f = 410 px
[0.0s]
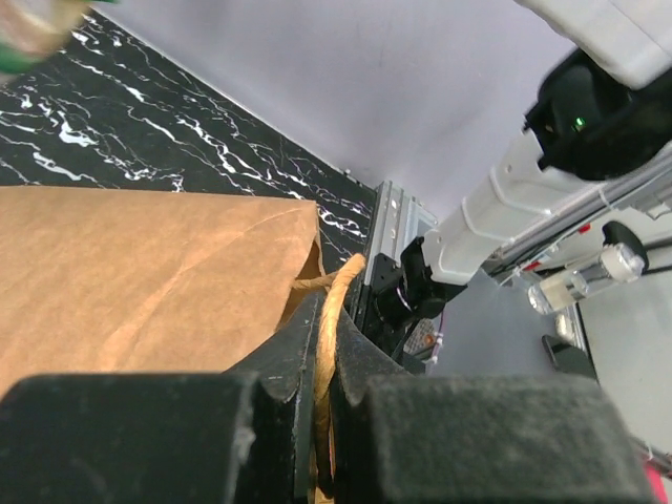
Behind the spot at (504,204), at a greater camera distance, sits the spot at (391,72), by 24.5 centimetres.
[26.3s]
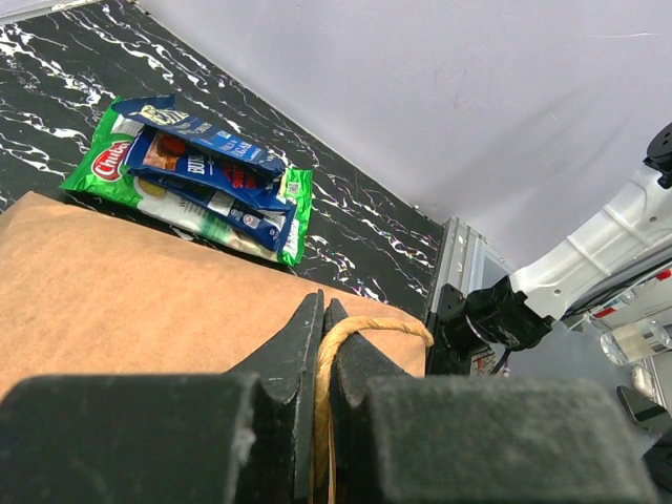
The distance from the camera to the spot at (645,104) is 59.1 centimetres.
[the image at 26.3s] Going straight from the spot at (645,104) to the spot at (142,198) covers 69.9 centimetres.
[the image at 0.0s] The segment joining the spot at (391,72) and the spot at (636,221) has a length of 214.2 centimetres.
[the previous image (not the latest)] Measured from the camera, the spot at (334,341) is 10.1 centimetres away.
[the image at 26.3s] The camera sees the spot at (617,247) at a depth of 44.7 centimetres.
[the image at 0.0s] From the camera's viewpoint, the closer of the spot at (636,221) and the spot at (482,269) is the spot at (482,269).
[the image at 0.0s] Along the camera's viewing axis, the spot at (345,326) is 11.1 centimetres out.
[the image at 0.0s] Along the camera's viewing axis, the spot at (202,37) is 65.5 centimetres out.
